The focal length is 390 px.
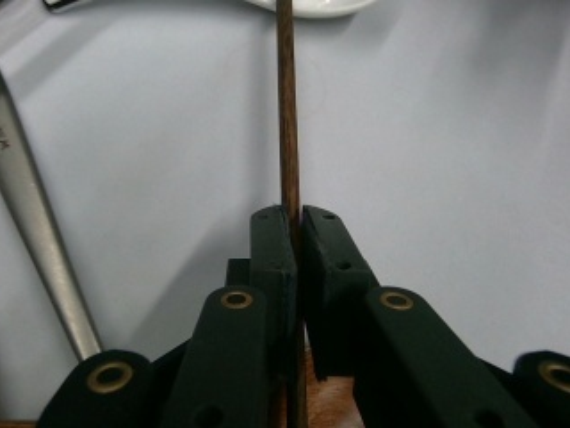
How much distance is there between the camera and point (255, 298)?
0.229 ft

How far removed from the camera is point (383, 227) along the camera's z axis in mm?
132

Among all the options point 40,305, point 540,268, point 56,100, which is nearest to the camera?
point 40,305

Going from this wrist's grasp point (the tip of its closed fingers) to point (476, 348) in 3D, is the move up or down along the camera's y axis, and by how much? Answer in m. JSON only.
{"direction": "down", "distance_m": 0.034}

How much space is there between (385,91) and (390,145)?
0.026 metres

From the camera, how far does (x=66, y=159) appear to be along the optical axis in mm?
114

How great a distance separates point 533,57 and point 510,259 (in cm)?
10.9

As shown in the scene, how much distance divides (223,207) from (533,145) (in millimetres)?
132

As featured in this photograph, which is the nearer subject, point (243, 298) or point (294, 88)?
point (243, 298)

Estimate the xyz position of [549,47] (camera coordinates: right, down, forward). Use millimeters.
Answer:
(128, -81, 196)

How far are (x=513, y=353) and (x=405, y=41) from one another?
0.130 m

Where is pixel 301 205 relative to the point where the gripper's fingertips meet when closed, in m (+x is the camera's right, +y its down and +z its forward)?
(0.003, -0.010, 0.003)

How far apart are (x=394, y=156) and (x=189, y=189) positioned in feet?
0.249

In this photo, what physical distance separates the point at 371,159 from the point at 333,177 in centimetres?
1.7

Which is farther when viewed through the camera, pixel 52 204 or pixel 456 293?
pixel 456 293

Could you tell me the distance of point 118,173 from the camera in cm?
11.6

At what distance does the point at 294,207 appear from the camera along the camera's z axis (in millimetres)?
107

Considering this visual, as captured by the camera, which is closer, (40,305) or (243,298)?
(243,298)

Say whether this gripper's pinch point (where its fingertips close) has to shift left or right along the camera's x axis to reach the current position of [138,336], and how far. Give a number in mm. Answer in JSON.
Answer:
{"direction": "left", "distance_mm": 41}

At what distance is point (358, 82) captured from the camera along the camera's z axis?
0.513 ft

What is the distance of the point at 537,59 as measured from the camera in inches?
7.45

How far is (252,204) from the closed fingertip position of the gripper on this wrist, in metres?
0.018

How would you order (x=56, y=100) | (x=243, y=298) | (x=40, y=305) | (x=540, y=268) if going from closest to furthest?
(x=243, y=298) < (x=40, y=305) < (x=56, y=100) < (x=540, y=268)

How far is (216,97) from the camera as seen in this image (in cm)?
13.7

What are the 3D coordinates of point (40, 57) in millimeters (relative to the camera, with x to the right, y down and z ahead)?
(-84, -53, 125)

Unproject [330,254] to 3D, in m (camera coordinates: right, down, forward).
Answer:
(0.009, 0.008, 0.080)

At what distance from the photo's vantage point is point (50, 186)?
0.359 feet
